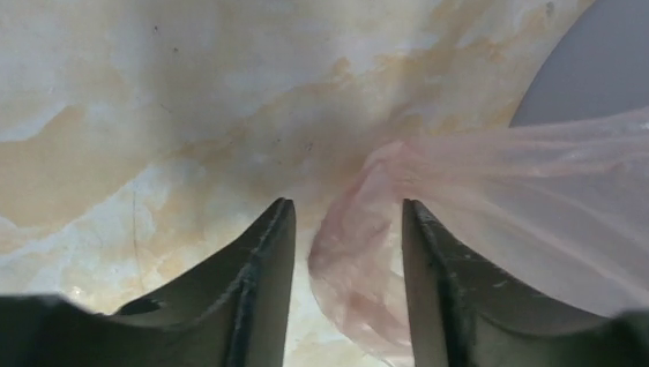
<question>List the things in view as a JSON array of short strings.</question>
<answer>["black gripper fingers", "translucent pinkish film", "mottled cream and tan surface", "smooth gray area with a curved edge"]</answer>
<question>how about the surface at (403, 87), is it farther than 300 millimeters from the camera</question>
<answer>Nope.</answer>
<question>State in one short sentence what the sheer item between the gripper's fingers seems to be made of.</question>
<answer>It seems to be made of thin, translucent plastic.</answer>
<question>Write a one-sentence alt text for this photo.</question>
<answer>A dark two-fingered gripper reaches toward a sheer, pinkish piece of film above a blotchy cream and tan surface.</answer>
